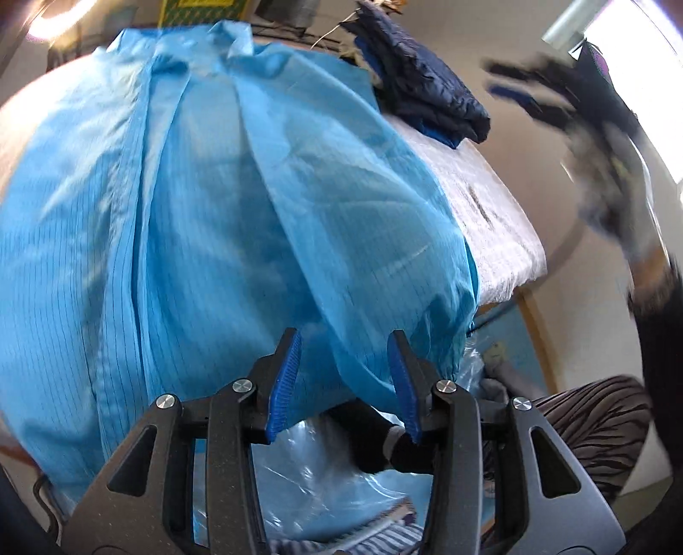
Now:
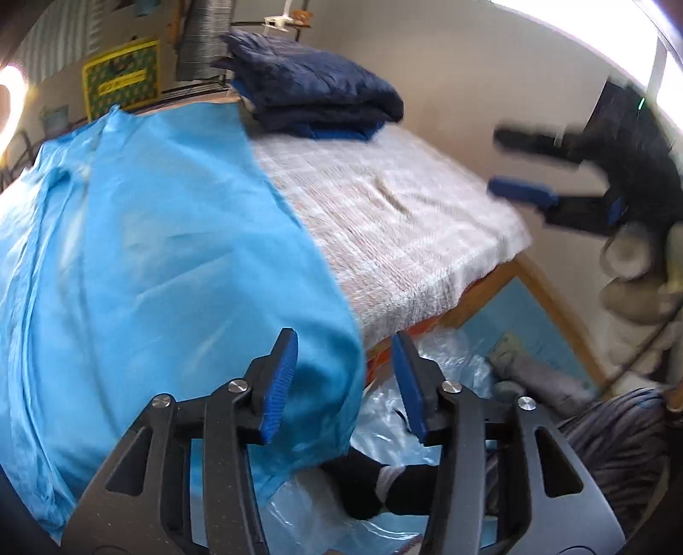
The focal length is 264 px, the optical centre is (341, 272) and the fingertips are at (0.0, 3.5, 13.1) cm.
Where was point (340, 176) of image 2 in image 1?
[448, 175]
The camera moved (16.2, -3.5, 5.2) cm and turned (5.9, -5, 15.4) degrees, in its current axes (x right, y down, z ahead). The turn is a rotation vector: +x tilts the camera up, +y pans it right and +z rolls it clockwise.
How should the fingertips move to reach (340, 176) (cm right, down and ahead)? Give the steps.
In image 1: (448, 175)
Lens distortion: too large to triangulate
Estimated depth: about 32.3 cm
Right of the camera: about -0.1 cm
Down from the camera: about -12.3 cm
From the fingertips = (right, down, depth) - fingertips = (-0.1, -12.3, 32.3) - (0.0, 3.5, 13.1) = (-0.1, -15.8, 19.2) cm
If I closed now, would that point be between the fingertips? no
